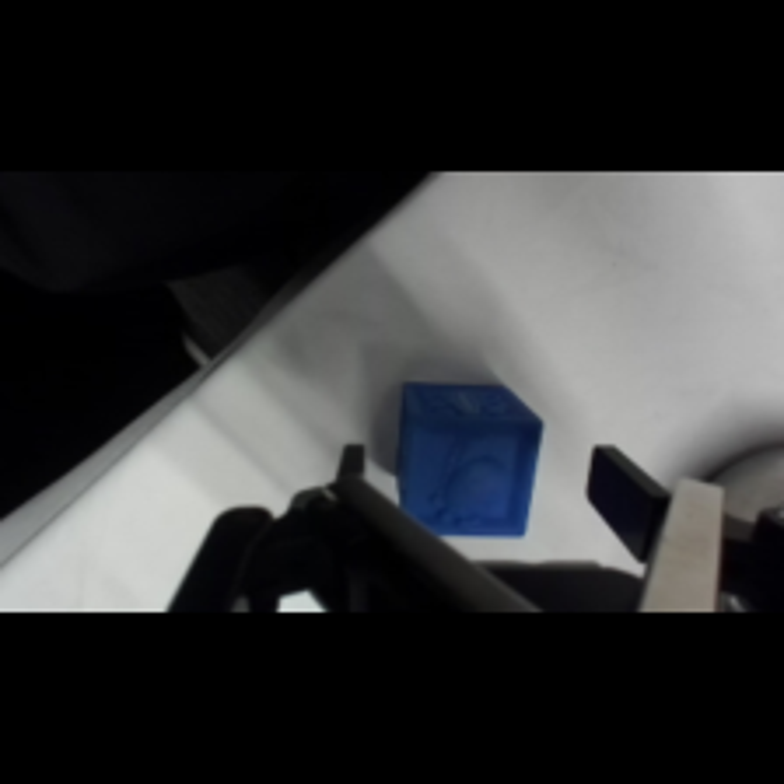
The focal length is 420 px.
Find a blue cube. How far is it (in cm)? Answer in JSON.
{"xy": [470, 456], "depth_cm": 17.6}
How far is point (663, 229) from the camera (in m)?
0.20
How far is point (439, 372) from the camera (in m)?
0.21
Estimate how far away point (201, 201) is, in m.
0.19
